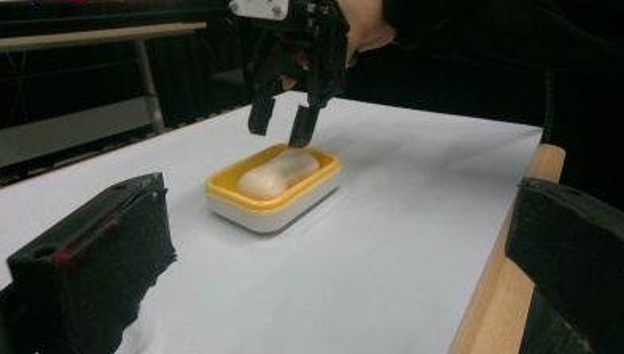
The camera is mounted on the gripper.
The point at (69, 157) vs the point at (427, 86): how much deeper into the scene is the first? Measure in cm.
Approximately 109.4 centimetres.

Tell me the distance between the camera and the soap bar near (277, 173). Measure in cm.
Approximately 33.7 centimetres.

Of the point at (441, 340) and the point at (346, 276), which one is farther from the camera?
The point at (346, 276).

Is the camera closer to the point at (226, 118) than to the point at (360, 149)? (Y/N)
N.

